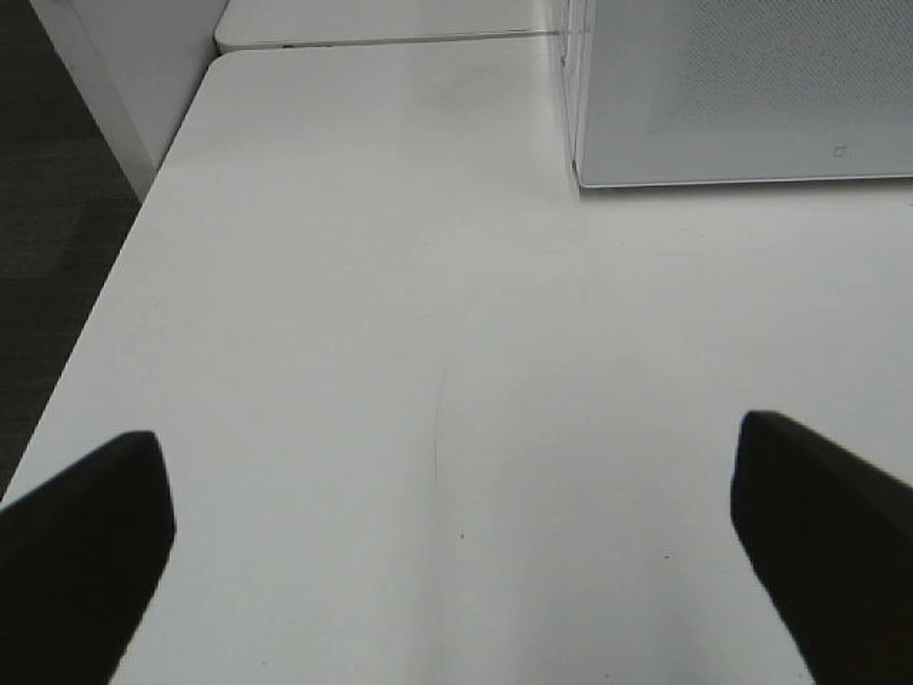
Lining the jaws up with the microwave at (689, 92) requires a translation of 159mm to the right and 42mm up.
In the pointing direction, the distance still to close between the jaws and the microwave is 379mm.
